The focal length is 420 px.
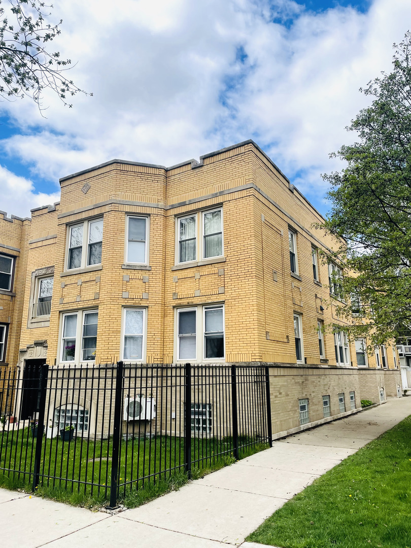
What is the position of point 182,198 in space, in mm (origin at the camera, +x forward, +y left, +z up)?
(14125, 767, 2577)

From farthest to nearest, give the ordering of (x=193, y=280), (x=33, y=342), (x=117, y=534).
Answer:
(x=33, y=342) → (x=193, y=280) → (x=117, y=534)

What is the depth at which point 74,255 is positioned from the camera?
1486 centimetres

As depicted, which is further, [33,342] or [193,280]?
[33,342]

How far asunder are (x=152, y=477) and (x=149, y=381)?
596 centimetres

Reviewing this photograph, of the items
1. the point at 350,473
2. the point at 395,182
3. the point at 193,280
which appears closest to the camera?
the point at 350,473

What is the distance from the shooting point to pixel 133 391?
1265 centimetres

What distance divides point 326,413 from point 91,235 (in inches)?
440

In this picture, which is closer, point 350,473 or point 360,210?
point 350,473

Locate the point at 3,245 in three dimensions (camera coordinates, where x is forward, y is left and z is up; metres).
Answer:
(19.20, 9.34, 1.30)

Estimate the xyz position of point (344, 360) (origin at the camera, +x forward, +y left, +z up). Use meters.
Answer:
(20.05, -6.69, -4.15)

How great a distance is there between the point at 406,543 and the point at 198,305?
9126 mm

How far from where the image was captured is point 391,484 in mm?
6688

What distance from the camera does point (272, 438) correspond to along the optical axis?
11547mm

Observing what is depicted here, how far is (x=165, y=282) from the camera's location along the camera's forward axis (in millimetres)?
13852

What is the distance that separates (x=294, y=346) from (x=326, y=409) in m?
4.01

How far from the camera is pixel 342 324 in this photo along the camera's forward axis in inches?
810

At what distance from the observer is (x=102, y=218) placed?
1437 centimetres

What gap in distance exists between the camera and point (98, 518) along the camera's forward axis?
17.8 ft

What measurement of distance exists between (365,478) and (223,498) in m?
2.55

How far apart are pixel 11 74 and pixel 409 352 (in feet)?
165

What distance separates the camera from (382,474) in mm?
7398

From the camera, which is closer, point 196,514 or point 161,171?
point 196,514
